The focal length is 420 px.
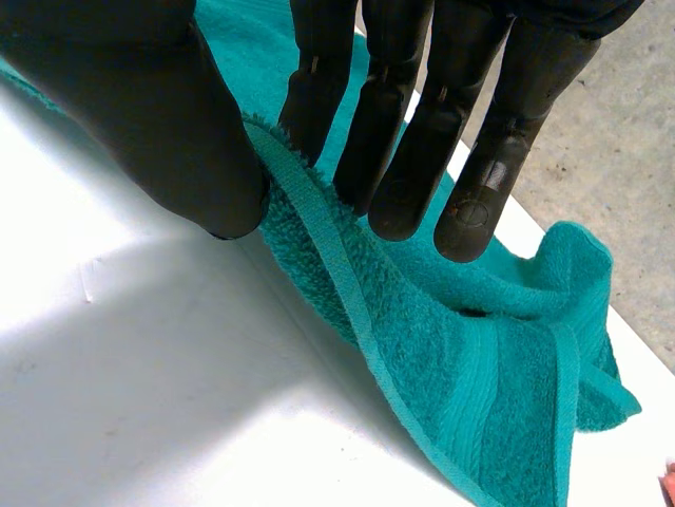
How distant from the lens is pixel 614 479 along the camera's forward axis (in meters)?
0.290

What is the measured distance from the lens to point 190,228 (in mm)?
197

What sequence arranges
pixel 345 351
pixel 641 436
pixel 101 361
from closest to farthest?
pixel 101 361 < pixel 345 351 < pixel 641 436

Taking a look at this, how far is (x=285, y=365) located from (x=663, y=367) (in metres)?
0.626

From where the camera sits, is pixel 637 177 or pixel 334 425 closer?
pixel 334 425

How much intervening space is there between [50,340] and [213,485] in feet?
0.239

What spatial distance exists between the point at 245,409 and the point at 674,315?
641 mm

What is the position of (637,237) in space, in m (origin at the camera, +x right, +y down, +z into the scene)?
(0.417, -0.018, 0.565)

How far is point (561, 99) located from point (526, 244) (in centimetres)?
22.5

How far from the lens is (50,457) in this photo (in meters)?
0.121

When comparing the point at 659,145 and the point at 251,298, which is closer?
the point at 251,298

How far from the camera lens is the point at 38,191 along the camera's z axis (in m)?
0.163

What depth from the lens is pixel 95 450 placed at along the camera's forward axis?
0.128 meters

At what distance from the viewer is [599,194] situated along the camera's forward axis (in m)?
0.578

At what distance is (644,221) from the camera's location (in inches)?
21.90

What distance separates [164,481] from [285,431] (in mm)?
48

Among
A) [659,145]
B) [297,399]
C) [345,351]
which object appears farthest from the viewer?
[659,145]

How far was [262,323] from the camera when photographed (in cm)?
18.9

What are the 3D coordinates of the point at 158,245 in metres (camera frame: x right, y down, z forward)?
(-0.077, -0.002, 0.181)

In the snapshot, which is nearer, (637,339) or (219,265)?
(219,265)

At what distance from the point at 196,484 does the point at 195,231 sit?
0.351 ft

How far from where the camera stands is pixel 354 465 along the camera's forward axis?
0.172m

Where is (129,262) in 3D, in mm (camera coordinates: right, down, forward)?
(-83, 5, 168)
